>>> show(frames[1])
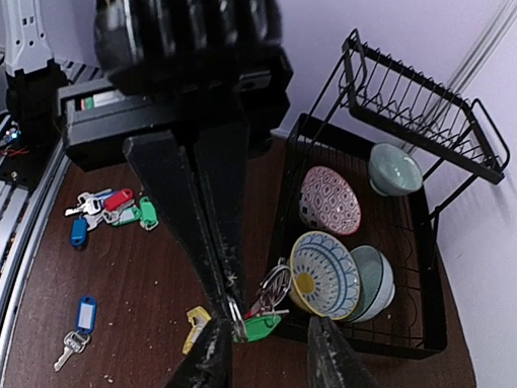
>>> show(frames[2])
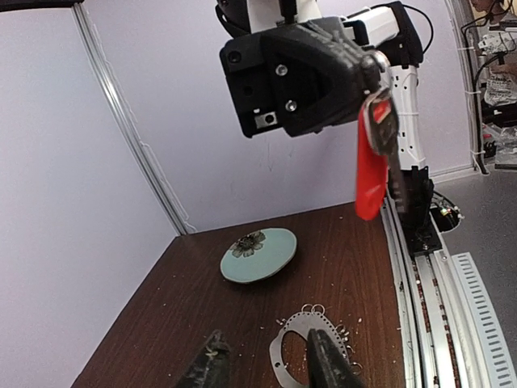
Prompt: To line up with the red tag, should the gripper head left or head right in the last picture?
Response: right

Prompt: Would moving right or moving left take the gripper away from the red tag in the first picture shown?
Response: right

